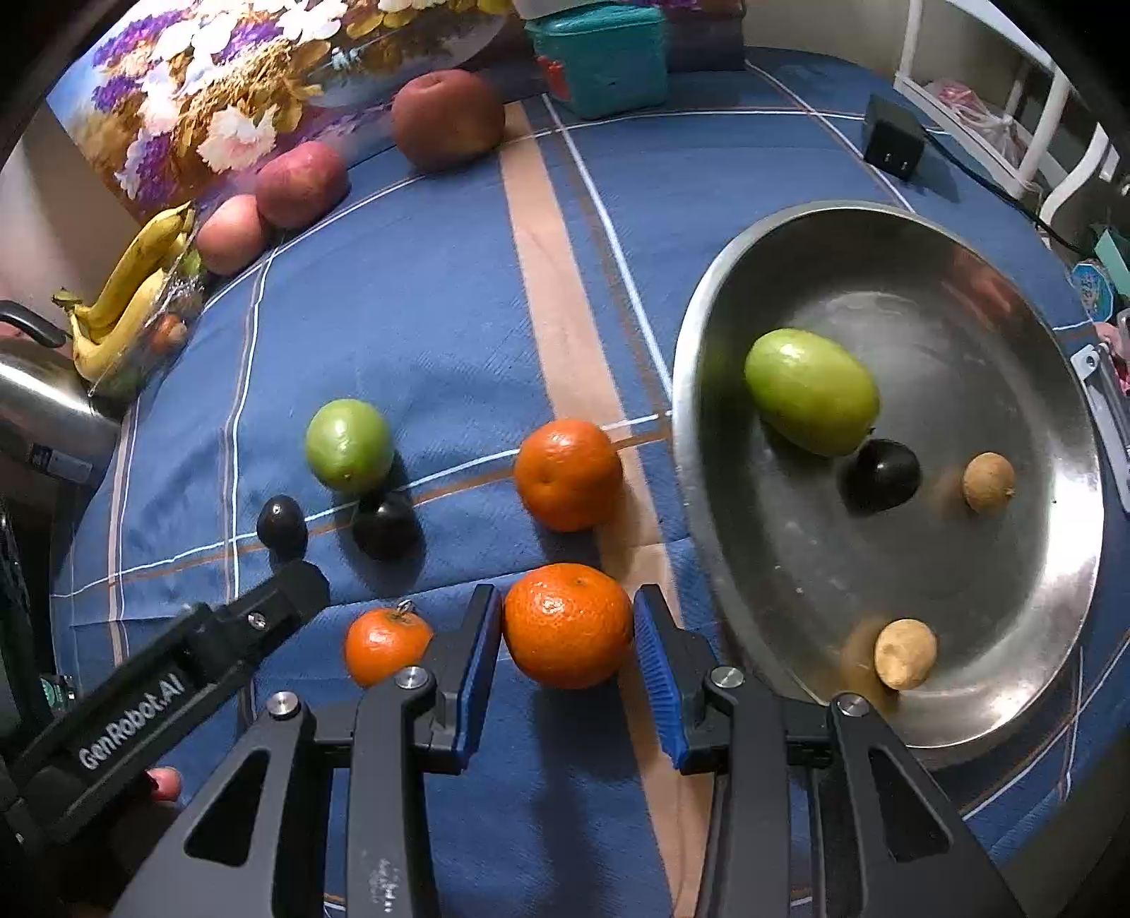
If a laser pointer's dot moved from the green fruit at (818, 396) to the bigger orange at (566, 616) on a screen displaying this picture, would it travel left or right? Left
Cutting the print down the middle and keeping only the left piece, would you still have most of the green fruit at (818, 396)? No
